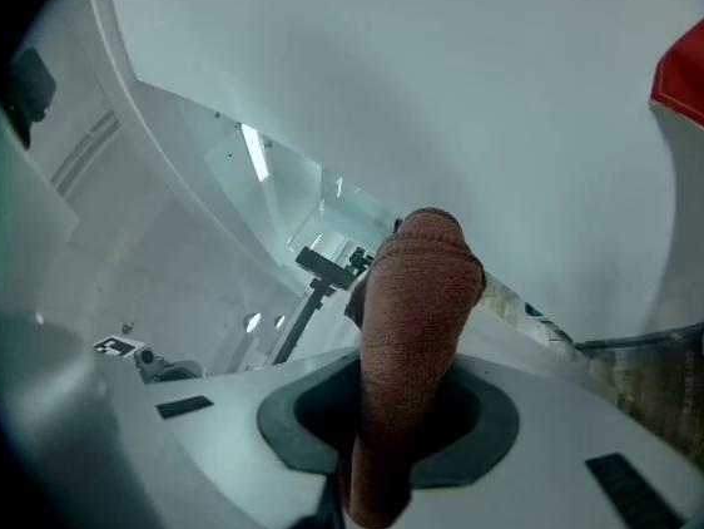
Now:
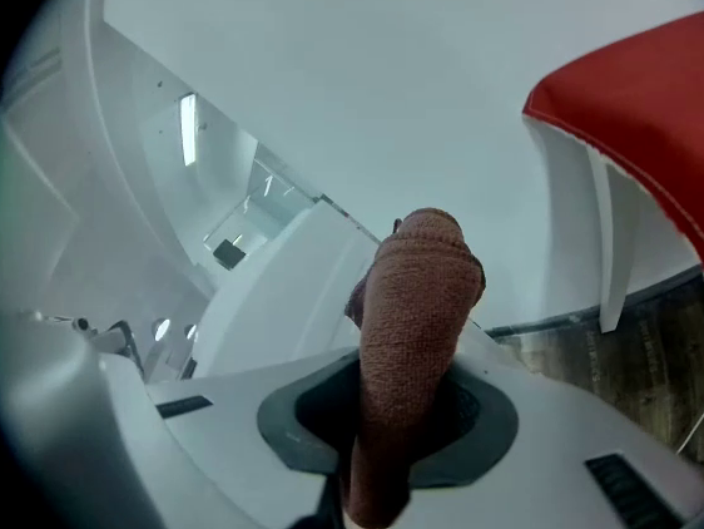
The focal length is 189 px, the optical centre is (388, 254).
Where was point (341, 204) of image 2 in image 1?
hidden
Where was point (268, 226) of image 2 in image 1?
[344, 224]
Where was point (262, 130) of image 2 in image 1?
[320, 155]
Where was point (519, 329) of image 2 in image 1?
[615, 343]
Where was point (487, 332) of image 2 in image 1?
[577, 345]
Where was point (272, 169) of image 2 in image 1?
[340, 172]
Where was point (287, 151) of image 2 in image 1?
[352, 173]
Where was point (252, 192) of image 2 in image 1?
[326, 195]
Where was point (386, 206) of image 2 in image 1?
[477, 225]
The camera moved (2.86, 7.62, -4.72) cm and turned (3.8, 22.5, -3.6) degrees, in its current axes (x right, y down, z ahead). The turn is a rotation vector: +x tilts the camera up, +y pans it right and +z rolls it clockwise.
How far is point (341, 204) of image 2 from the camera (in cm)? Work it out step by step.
Same point in image 1: hidden, so can't triangulate
Estimated depth ≈ 40.1 cm
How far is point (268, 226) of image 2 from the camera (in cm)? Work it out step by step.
Same point in image 1: (344, 224)
Lens distortion: too large to triangulate
Estimated depth ≈ 380.0 cm
